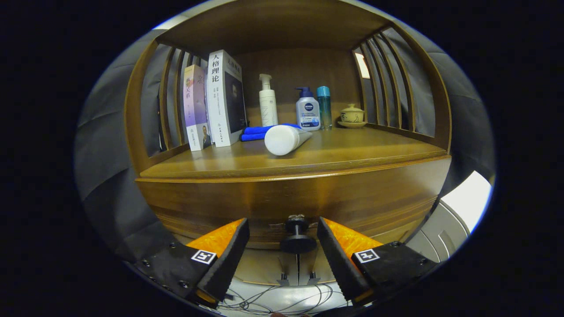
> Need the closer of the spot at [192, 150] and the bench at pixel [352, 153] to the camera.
The bench at pixel [352, 153].
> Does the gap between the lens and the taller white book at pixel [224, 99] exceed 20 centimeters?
Yes.
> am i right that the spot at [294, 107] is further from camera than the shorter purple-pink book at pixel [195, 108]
Yes.
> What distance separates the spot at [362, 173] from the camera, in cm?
12.8 centimeters.
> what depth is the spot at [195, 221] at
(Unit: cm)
15.3 centimeters.
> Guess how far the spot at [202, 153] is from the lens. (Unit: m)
0.235 meters.
